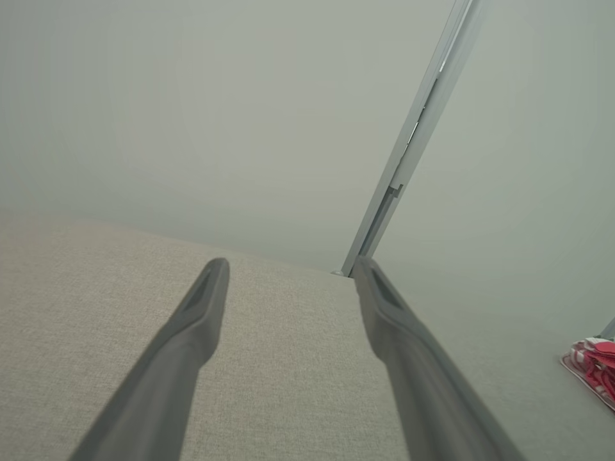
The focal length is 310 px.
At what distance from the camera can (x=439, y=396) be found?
6.0 centimetres

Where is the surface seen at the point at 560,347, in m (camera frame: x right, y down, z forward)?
(0.441, 0.204, 0.537)

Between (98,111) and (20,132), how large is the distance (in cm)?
15.9

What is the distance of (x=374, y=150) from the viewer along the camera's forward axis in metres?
0.731

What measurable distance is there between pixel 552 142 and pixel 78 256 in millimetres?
997

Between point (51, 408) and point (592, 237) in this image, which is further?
point (592, 237)

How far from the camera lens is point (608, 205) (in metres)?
0.880

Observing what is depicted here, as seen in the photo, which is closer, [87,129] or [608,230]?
[87,129]

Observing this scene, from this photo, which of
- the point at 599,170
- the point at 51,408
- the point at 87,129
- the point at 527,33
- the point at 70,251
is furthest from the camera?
the point at 599,170

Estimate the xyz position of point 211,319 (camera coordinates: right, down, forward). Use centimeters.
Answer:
(-2.5, 2.3, 8.0)

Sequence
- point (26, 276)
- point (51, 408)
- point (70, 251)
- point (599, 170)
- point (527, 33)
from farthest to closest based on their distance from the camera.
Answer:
point (599, 170), point (527, 33), point (70, 251), point (26, 276), point (51, 408)

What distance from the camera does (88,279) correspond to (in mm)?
304

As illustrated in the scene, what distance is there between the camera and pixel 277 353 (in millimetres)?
289

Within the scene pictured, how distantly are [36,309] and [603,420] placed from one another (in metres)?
0.620

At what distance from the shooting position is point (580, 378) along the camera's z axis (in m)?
0.445

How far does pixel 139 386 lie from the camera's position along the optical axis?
0.058 metres

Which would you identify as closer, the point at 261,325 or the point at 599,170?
the point at 261,325

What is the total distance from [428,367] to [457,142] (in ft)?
2.632

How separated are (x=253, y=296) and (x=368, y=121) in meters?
0.502

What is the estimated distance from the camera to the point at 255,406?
9.08 inches

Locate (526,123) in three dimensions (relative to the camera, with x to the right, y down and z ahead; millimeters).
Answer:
(520, -253, 761)

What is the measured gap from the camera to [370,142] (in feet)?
2.369

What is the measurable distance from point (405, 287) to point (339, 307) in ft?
1.825
